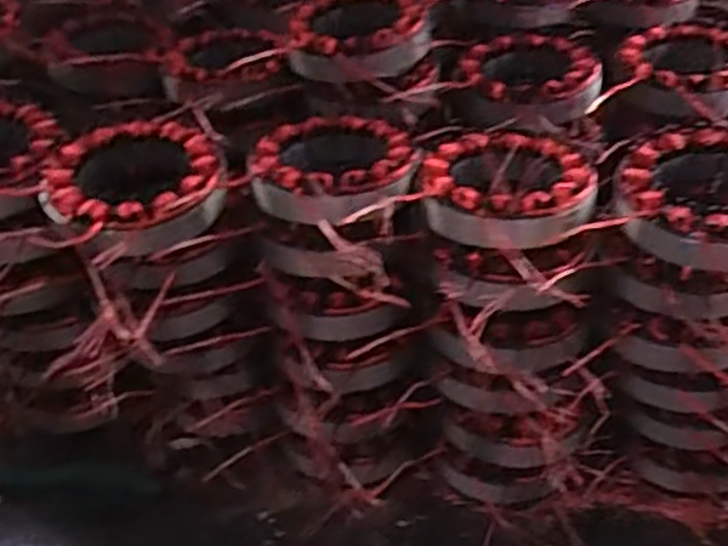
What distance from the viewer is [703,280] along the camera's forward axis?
36.2 cm

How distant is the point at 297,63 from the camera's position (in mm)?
474

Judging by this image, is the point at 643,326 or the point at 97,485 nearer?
the point at 643,326

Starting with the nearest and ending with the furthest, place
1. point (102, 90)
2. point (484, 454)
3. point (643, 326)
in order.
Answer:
point (643, 326)
point (484, 454)
point (102, 90)

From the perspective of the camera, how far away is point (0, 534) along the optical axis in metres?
0.458

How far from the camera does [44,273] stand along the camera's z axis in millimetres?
453

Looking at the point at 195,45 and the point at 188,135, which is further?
the point at 195,45

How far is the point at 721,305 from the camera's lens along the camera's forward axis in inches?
13.49

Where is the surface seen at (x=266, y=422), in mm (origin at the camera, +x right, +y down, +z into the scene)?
(-57, 87, 464)

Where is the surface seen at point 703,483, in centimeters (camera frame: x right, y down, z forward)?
(18.9, 11.7, 42.9)

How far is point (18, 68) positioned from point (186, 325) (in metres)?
0.241

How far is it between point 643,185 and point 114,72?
352mm

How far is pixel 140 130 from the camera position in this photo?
1.400 ft

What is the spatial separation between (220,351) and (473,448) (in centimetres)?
15.0

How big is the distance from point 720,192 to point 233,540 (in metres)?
0.326

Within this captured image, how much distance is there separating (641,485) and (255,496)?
22.4 cm

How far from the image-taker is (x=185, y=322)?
16.74 inches

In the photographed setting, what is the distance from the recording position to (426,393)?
0.426 metres

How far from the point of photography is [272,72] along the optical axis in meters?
0.492

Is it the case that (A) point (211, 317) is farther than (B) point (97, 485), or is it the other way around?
(B) point (97, 485)

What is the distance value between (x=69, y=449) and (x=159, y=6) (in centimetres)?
31.2

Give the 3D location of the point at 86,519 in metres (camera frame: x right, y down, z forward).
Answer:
(-0.159, 0.142, 0.463)

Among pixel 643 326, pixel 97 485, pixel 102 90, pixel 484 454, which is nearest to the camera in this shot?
pixel 643 326
